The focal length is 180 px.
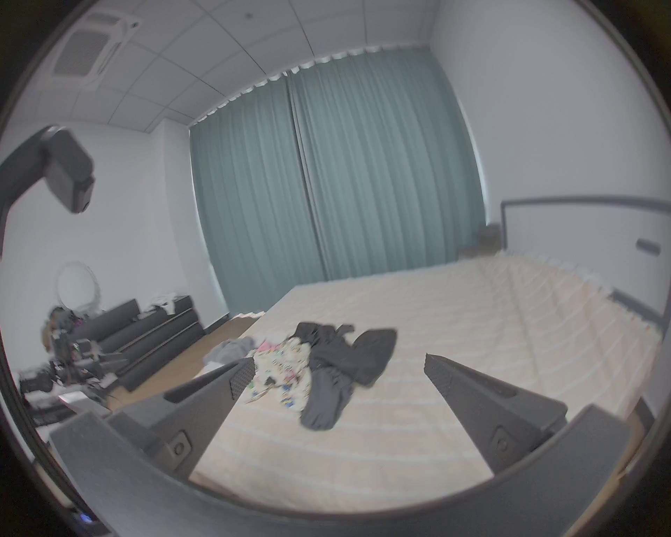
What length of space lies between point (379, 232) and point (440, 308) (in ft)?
3.584

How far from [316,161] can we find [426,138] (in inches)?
43.59

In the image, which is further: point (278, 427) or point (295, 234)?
point (295, 234)

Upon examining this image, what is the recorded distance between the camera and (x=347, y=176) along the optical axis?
5.375 feet

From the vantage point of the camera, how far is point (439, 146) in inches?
55.07

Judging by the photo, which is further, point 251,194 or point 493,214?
point 251,194

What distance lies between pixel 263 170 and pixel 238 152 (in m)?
0.463

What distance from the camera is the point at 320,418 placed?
0.351 meters

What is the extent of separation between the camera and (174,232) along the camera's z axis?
166.0 cm

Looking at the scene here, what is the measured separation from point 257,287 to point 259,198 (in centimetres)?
108.1

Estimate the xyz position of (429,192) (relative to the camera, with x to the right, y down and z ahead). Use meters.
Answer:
(0.904, -0.730, 1.535)

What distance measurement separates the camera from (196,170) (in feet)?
6.195

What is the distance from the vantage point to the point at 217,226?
79.81 inches

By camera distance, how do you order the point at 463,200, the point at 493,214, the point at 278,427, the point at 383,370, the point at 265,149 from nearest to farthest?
the point at 278,427 → the point at 383,370 → the point at 493,214 → the point at 463,200 → the point at 265,149

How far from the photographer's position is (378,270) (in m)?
1.816

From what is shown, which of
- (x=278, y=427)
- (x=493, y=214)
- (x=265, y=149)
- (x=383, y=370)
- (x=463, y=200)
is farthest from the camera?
(x=265, y=149)

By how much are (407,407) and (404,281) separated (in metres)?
0.955

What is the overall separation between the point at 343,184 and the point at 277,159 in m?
0.783

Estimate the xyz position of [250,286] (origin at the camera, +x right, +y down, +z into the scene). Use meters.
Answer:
(-1.091, 0.233, 2.184)

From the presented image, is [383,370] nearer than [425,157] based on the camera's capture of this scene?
Yes

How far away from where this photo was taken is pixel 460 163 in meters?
1.407

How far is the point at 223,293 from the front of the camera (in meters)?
2.263

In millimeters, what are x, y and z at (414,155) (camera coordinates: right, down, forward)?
(753, -1076, 1469)
